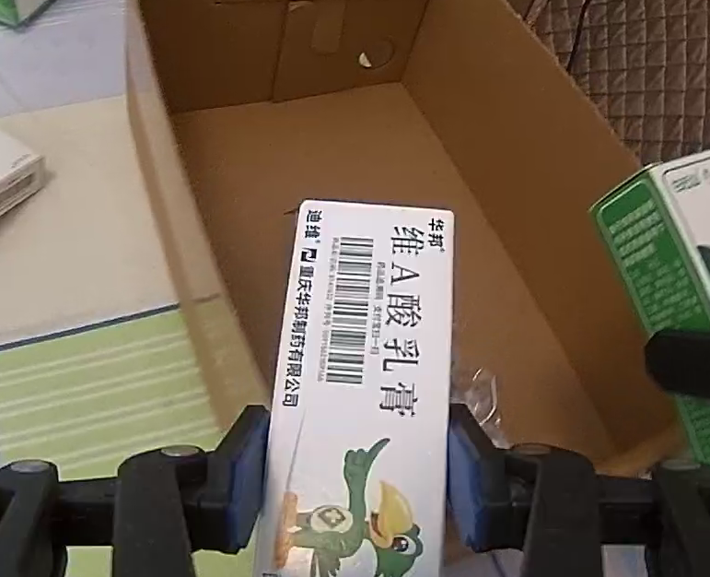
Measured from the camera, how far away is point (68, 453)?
0.313m

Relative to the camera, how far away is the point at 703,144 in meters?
0.673

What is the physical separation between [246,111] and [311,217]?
31.7 centimetres

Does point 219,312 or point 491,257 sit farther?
point 491,257

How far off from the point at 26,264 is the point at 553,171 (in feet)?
1.003

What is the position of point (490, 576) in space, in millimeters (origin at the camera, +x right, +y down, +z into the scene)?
(68, 146, 322)

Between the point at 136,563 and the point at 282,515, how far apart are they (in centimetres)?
6.2

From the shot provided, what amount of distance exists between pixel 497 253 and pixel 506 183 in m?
0.046

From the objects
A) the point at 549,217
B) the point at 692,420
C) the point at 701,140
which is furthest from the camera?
the point at 701,140

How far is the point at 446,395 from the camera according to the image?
143 mm

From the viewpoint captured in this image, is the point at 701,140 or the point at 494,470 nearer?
the point at 494,470

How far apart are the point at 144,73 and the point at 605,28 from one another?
64.8cm

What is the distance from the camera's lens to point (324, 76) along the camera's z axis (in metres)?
0.463

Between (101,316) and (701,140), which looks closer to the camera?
(101,316)

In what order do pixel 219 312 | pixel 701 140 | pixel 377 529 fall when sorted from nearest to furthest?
pixel 377 529 → pixel 219 312 → pixel 701 140

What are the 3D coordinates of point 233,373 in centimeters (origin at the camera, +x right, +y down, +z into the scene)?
(-4.4, 3.1, 24.8)

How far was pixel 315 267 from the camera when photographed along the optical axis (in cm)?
15.6

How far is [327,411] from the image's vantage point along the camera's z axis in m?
0.141

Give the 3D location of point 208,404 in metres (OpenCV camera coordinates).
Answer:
(-0.075, 0.060, 0.345)

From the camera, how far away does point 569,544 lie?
76mm

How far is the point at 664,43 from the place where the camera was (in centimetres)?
69.2

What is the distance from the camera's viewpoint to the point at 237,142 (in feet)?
1.439

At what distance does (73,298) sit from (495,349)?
0.798 feet
